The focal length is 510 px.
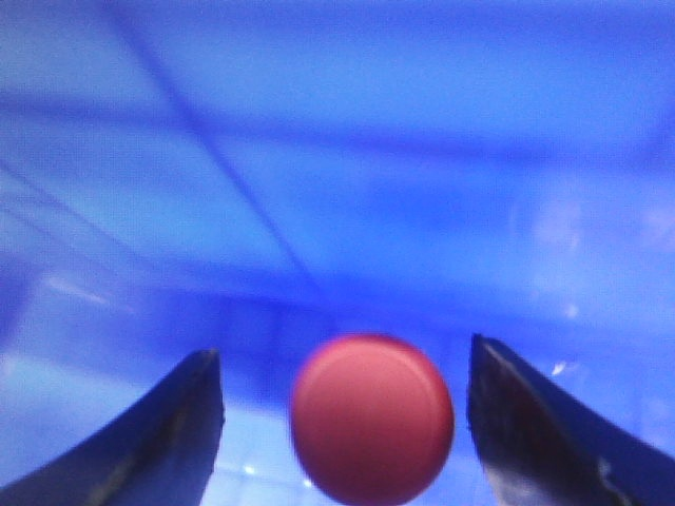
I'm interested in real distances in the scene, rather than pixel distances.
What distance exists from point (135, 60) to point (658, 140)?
2.59 inches

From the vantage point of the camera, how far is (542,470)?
0.080m

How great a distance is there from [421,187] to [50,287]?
0.180m

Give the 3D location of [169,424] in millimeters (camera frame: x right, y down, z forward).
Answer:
(-28, 30, 86)

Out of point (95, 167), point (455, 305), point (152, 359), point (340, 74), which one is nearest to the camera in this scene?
point (340, 74)

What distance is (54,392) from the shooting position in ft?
0.637

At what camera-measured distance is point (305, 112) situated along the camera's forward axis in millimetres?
70

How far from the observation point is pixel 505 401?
0.095 m

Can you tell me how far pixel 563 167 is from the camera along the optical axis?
0.235ft

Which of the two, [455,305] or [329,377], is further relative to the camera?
[455,305]

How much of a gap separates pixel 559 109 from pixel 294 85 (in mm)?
32

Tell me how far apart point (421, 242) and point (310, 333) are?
0.301 feet

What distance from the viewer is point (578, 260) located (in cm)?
10.2

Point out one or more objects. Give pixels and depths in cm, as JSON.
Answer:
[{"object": "red button", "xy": [372, 417], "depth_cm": 11.2}]

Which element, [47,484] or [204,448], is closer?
[47,484]

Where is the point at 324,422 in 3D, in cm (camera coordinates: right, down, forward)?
(-0.4, 3.9, 11.3)

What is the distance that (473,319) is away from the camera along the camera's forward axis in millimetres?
161

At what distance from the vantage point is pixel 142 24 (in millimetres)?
61
